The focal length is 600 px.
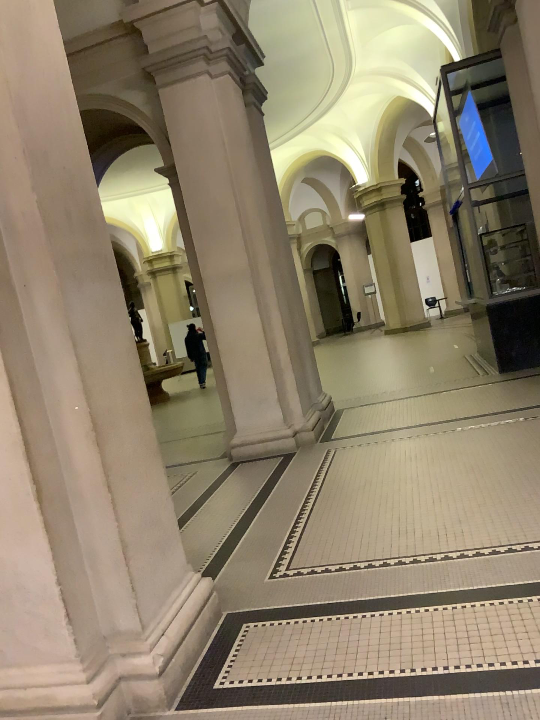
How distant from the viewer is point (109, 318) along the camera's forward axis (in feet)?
8.91

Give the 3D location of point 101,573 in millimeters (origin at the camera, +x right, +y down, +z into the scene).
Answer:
(-676, 895, 2420)

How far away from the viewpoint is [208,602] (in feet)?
9.63

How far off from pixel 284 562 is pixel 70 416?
5.47 feet

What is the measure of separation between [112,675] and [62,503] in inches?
27.0

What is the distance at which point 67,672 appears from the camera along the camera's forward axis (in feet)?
7.56

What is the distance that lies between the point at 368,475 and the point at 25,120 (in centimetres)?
348

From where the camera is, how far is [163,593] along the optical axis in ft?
8.30

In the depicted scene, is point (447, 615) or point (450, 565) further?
point (450, 565)

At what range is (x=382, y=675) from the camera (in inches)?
87.9

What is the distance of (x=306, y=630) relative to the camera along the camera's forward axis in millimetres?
2658

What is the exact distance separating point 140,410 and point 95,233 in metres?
0.83

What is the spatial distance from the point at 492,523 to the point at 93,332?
93.7 inches

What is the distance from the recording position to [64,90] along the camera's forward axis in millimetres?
2666

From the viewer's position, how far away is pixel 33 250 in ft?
7.65

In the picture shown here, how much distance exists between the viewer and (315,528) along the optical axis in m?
3.85

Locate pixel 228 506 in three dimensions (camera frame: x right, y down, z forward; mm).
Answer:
(-321, 1213, 4719)

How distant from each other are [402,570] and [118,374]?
1.71 m

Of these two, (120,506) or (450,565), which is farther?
(450,565)

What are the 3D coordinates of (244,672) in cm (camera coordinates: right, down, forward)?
(-10, 130, 243)
